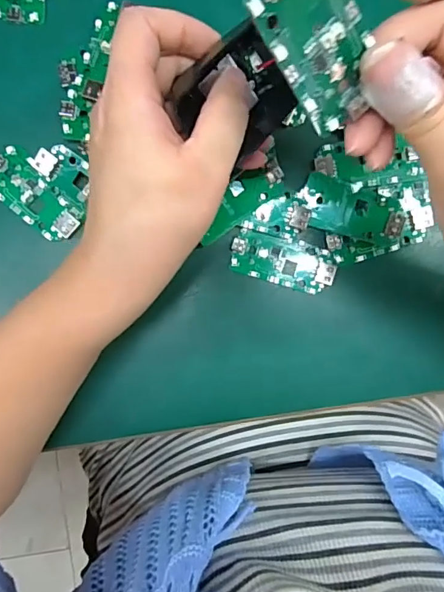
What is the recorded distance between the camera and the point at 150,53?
18.7cm

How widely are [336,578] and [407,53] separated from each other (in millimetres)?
213

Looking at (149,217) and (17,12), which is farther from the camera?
(17,12)

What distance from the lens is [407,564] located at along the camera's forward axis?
0.685 feet

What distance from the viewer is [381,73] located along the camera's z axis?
0.151 m

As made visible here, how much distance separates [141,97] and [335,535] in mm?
217

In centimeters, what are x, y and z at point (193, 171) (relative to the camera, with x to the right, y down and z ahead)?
(-1.1, -5.0, 18.4)

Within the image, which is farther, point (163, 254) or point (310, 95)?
point (163, 254)

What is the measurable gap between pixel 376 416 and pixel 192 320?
164 millimetres

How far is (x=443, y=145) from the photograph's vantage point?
6.13 inches

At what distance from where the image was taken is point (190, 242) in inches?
7.82

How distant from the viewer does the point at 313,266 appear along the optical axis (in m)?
0.284

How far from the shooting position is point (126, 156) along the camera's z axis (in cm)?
17.9

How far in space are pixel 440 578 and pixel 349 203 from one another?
196 millimetres

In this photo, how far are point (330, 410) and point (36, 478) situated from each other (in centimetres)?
88.0

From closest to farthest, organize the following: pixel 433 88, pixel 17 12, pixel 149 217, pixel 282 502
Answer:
1. pixel 433 88
2. pixel 149 217
3. pixel 282 502
4. pixel 17 12

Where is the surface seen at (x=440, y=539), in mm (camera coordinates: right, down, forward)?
(98, 109, 208)

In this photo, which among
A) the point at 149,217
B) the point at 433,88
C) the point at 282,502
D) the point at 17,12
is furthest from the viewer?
the point at 17,12

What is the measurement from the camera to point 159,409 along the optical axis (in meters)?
0.301

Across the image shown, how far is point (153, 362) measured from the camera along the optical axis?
11.63 inches

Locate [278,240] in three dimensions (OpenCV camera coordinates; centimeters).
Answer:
(3.4, -3.4, 28.1)

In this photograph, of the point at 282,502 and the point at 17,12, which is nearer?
the point at 282,502

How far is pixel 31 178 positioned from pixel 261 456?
0.765 ft
